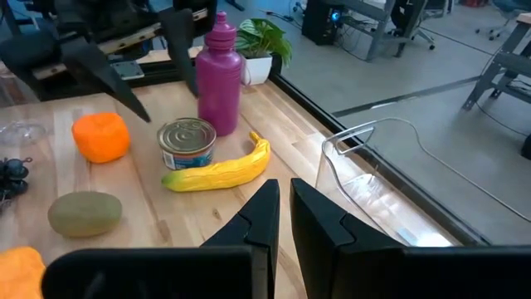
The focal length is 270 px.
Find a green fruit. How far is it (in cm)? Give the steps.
Location: (84, 212)
Endpoints: (85, 192), (85, 236)
Apparent size = 236 − 192 = 44 px
Actual size ≈ 4.8 cm
Depth = focal length × actual size / apparent size = 270 × 4.8 / 44 = 29.5 cm
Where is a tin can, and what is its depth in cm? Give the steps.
Location: (187, 135)
Endpoints: (160, 146), (214, 139)
Apparent size = √((214 − 160)² + (146 − 139)²) = 54 px
Actual size ≈ 7.8 cm
Depth = focal length × actual size / apparent size = 270 × 7.8 / 54 = 39.0 cm
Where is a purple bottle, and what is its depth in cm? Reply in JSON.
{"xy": [218, 61], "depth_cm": 39.9}
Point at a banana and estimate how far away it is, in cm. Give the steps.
Location: (233, 173)
Endpoints: (180, 191), (270, 146)
Apparent size = √((270 − 180)² + (191 − 146)²) = 101 px
Actual size ≈ 15.0 cm
Depth = focal length × actual size / apparent size = 270 × 15.0 / 101 = 40.1 cm
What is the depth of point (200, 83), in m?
0.426
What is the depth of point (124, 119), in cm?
48.5
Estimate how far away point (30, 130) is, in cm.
43.2
